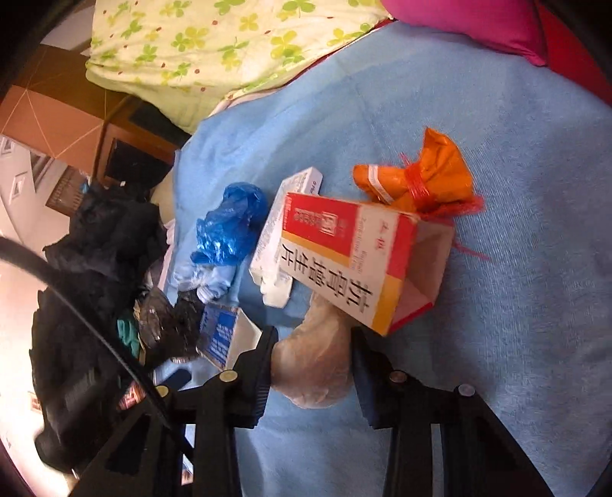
**Question:** Which is farther out, the surface at <501, 217> or the surface at <449, 420>?
(A) the surface at <449, 420>
(B) the surface at <501, 217>
**Answer:** B

**Question:** Taking depth into account, what's the distance between the surface at <475, 222> and the surface at <318, 119>?
(A) 12.4 centimetres
(B) 22.8 centimetres
**Answer:** B

**Question:** What's the camera depth reading for the surface at <315, 258>?
(A) 11.6 centimetres
(B) 23.7 centimetres
**Answer:** A

**Question:** Which is more close to camera, the surface at <475, 222> or the surface at <188, 285>?
(A) the surface at <475, 222>
(B) the surface at <188, 285>
**Answer:** A

**Question:** I'd like to know the distance between the surface at <501, 217> and the surface at <188, 285>.
(A) 31.4 centimetres
(B) 47.0 centimetres
**Answer:** A

**Question:** what depth is the surface at <318, 119> at
(A) 13.8 centimetres
(B) 24.8 centimetres
**Answer:** B

**Question:** How far is the surface at <449, 420> away from the surface at <335, 349>?
(A) 6.0 centimetres
(B) 12.1 centimetres
**Answer:** A

